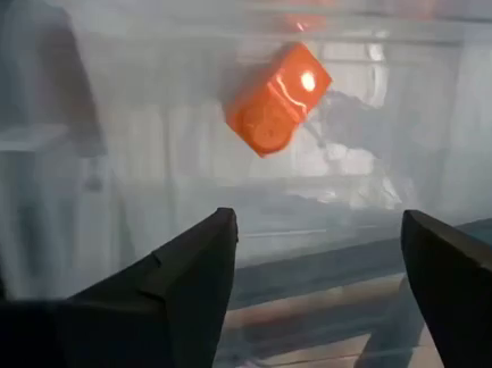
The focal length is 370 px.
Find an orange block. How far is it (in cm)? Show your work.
Location: (268, 111)
Endpoints: (244, 139), (320, 62)
Size in pixels = √((320 − 244)² + (139 − 62)²) = 108 px
Actual size ≈ 5.8 cm
Distance from the camera = focal length × actual size ÷ size in pixels = 370 × 5.8 ÷ 108 = 19.9 cm
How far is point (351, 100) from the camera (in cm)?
25.7
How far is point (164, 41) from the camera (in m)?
0.23
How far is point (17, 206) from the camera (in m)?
0.24
